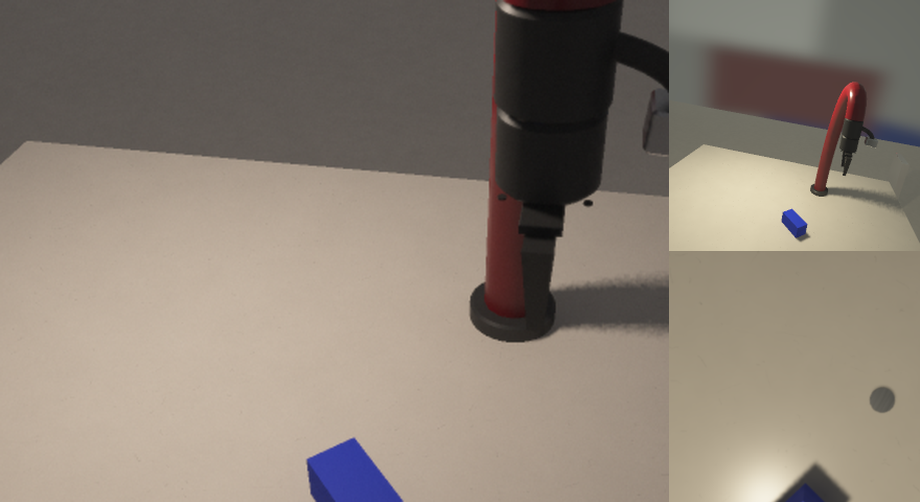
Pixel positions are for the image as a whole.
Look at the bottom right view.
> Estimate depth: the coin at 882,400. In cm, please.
39.8
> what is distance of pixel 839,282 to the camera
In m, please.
0.393
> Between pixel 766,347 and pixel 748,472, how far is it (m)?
0.123
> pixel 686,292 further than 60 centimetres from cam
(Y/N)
N
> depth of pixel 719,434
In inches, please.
16.3
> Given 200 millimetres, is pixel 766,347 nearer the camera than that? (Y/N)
N
